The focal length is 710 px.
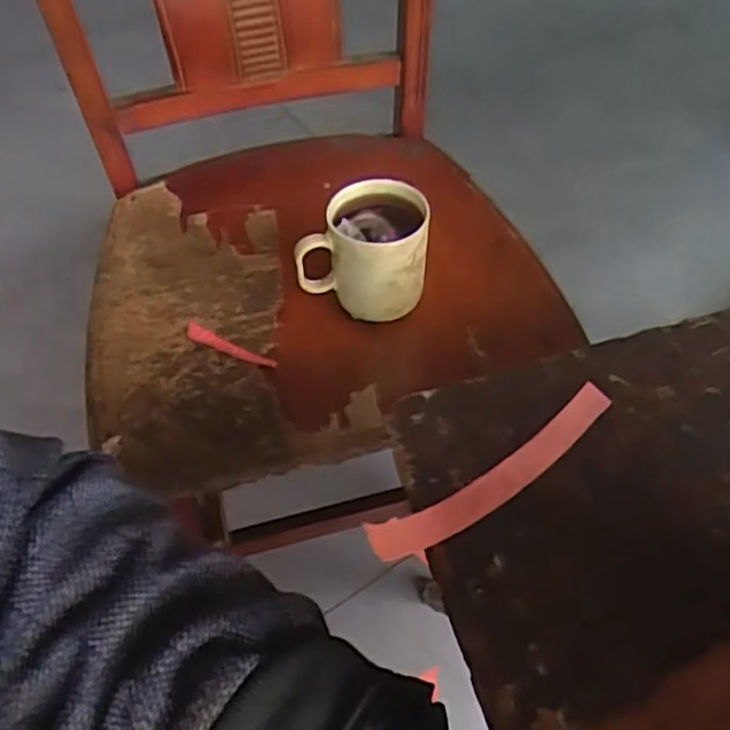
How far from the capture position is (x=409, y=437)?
0.371 meters

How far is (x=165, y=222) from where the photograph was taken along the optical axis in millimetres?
743

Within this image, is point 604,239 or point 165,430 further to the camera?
point 604,239

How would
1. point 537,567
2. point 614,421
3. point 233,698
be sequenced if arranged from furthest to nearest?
point 614,421, point 537,567, point 233,698

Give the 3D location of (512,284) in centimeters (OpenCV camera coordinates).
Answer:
(14.2, -7.8, 68.0)

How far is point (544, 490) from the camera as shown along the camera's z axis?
0.349 meters

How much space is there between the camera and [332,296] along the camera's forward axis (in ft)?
2.071

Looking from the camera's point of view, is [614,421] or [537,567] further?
[614,421]

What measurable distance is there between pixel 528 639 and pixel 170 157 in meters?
0.705

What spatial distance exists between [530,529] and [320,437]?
25.2 cm

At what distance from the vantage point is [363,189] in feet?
1.979

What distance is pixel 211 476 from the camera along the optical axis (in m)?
0.550

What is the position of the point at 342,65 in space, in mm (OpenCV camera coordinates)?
(-24, -324, 758)

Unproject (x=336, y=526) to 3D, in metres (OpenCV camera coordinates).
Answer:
(-0.029, 0.168, 0.740)

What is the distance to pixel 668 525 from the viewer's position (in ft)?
1.099

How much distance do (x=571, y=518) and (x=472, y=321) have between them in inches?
14.10

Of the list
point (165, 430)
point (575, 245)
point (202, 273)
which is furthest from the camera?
point (575, 245)

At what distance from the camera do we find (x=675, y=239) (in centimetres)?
133.5

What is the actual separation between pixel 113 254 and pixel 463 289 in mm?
358

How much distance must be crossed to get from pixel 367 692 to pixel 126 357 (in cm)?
45.2

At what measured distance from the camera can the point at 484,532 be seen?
1.108ft

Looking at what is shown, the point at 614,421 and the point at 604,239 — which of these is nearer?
the point at 614,421

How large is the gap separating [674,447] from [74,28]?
2.092ft
